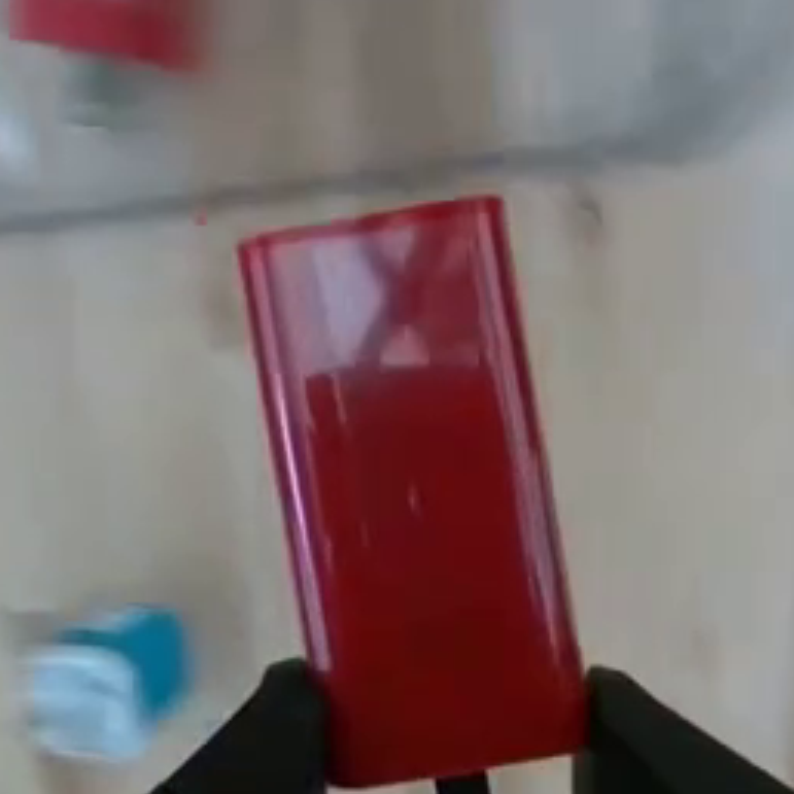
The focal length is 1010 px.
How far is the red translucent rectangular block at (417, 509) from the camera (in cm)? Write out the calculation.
True size ≈ 5.4 cm
Opposite edges: (367, 218), (463, 772)
Size in pixels = sqrt((463 - 367)^2 + (772 - 218)^2) = 562 px
Depth = focal length * true size / size in pixels = 1010 * 5.4 / 562 = 9.7 cm
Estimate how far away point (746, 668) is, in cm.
27.4
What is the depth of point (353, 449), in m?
0.096
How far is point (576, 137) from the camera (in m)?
0.242
